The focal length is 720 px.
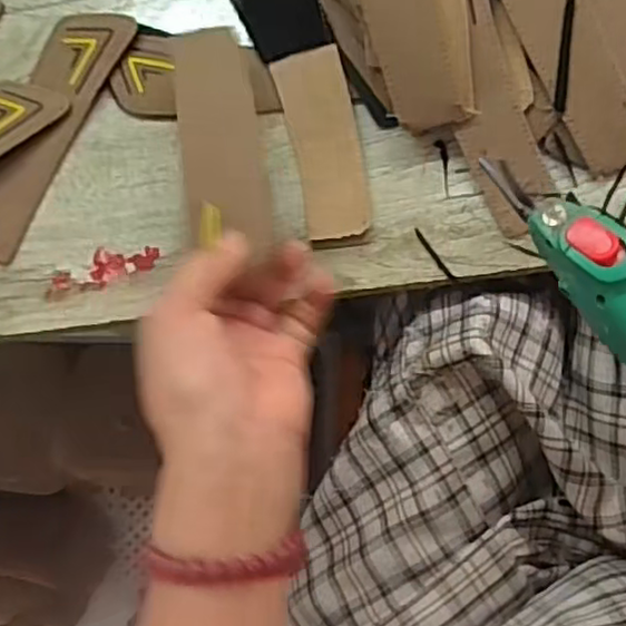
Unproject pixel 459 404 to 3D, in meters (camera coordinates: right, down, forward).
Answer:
(0.082, 0.051, 0.388)

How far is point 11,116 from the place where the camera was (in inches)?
18.13

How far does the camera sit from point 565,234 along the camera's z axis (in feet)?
0.895

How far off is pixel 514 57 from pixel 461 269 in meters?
0.113

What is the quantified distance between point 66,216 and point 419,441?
9.47 inches

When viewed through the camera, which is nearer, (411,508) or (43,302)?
(411,508)

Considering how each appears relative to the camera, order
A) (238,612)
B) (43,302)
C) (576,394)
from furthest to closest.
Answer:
1. (43,302)
2. (576,394)
3. (238,612)

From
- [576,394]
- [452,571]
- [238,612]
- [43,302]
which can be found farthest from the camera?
[43,302]

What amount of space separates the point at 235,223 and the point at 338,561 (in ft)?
0.636

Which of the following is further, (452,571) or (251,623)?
(452,571)

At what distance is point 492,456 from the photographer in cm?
38.8

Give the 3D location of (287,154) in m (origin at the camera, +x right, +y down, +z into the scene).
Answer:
(-0.010, -0.088, 0.424)

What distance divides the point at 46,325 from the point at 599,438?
0.324 metres

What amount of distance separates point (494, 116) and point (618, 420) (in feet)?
0.596

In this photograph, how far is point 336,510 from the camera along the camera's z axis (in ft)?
1.351

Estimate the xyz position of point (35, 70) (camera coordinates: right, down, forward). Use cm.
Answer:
(-15.5, -13.8, 46.9)

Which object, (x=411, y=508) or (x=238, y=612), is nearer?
(x=238, y=612)

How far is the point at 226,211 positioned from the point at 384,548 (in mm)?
194

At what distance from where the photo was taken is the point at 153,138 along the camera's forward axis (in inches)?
17.57

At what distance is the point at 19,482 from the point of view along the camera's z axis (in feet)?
2.376

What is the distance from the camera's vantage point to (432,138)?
40.2 cm

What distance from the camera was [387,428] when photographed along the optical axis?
39.2 centimetres
